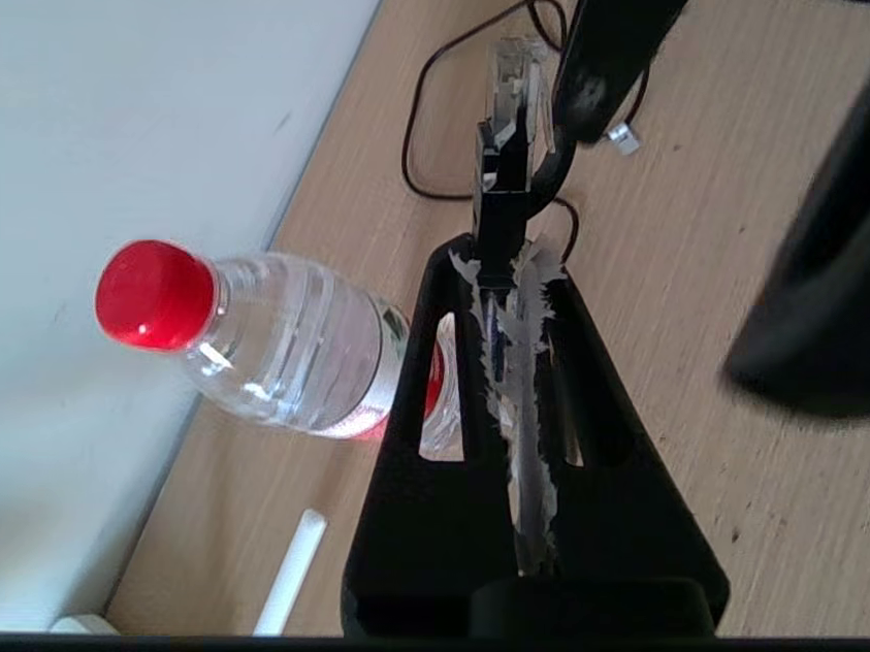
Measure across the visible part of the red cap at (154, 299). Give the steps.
Actual span ≈ 3.1 cm
Edge pixels: (139, 347), (173, 245)
Span in the image = √((173 − 139)² + (347 − 245)²) = 108 px
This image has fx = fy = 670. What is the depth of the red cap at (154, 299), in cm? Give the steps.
Depth = focal length × actual span ÷ span in the image = 670 × 3.1 ÷ 108 = 19.2 cm
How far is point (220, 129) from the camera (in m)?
0.412
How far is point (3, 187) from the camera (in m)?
0.323
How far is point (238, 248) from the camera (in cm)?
44.9
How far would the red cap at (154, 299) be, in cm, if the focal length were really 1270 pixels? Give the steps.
Depth = focal length × actual span ÷ span in the image = 1270 × 3.1 ÷ 108 = 36.5 cm
